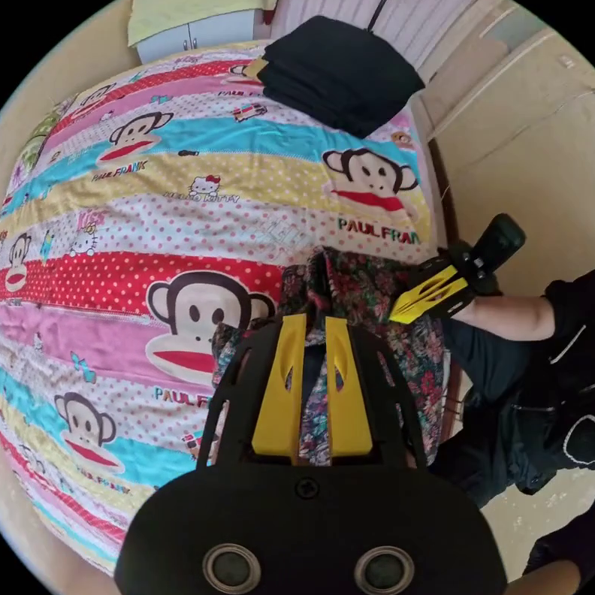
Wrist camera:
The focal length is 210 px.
How far off is pixel 403,188 from pixel 360,165 (inches)?
Somewhere around 4 inches.
Q: distance between pixel 376,421 and pixel 156,173 (inches)?
21 inches or so.
Quick sanity check: pixel 360,165 more than 11 inches out from the camera? True or false?
true
Using depth, how far is pixel 361,219 from pixel 439,182 (inches)?
Approximately 58 inches.
